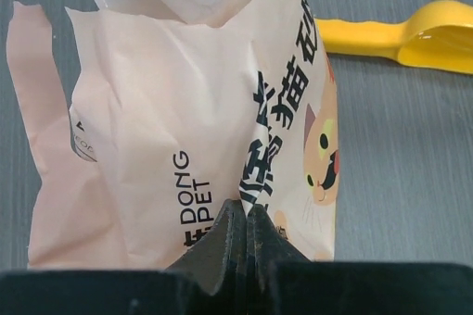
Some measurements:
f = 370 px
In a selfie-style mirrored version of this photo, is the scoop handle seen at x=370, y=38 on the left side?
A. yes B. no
A
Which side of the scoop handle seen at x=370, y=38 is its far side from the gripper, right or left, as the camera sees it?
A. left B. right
B
